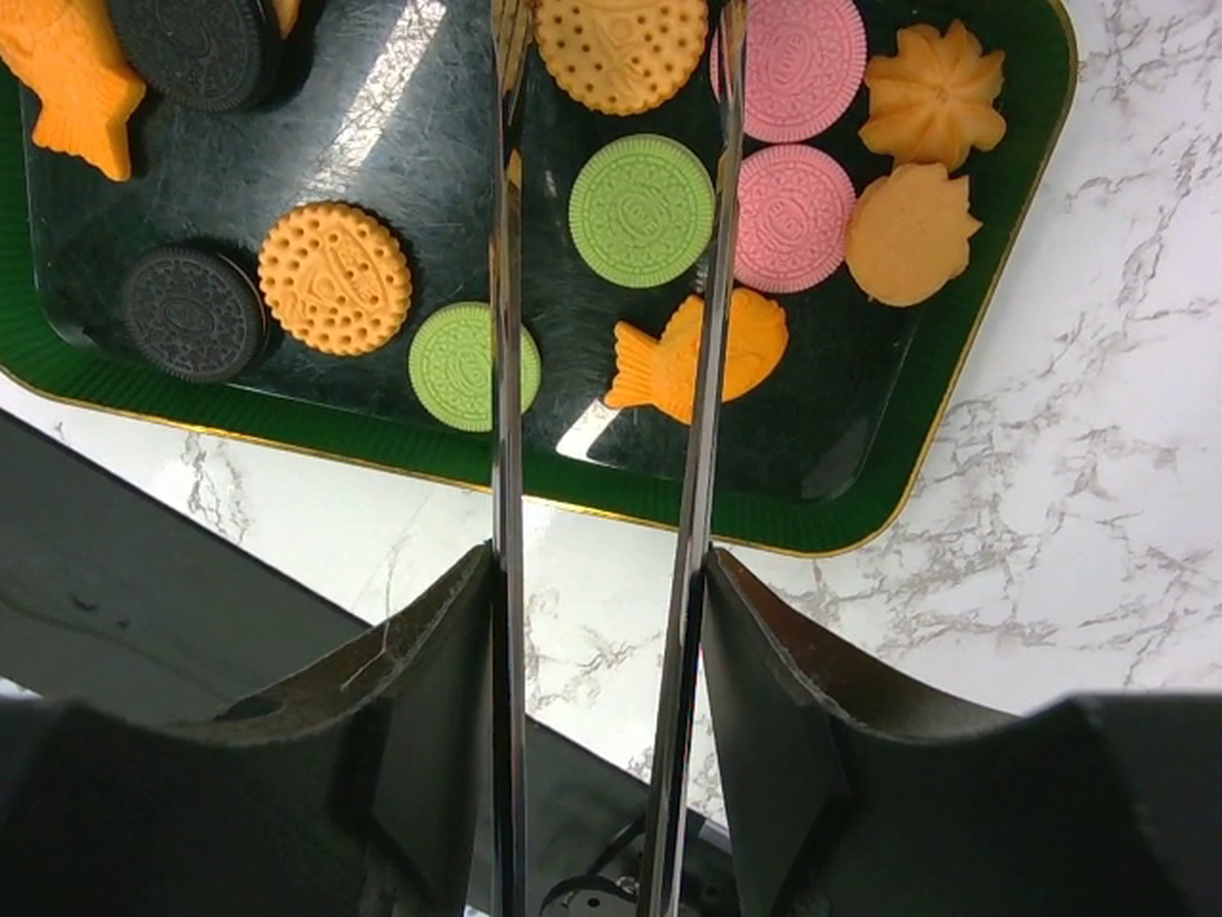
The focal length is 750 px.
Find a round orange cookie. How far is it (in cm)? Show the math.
Position in the image: (333, 266)
Edges: (335, 203), (335, 354)
Span in the image = 354 - 203 = 151 px
Real span: about 4.7 cm
Depth = focal length * real span / span in the image = 750 * 4.7 / 151 = 23.3 cm
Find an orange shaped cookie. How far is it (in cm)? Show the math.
Position in the image: (936, 90)
Edges: (870, 88), (993, 100)
Span in the image = sqrt((993 - 870)^2 + (100 - 88)^2) = 124 px
Real span: about 3.6 cm
Depth = focal length * real span / span in the image = 750 * 3.6 / 124 = 21.8 cm
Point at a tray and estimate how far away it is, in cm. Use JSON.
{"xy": [375, 123], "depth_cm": 22.8}
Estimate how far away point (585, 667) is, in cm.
31.3
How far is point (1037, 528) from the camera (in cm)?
28.3
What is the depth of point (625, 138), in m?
0.226
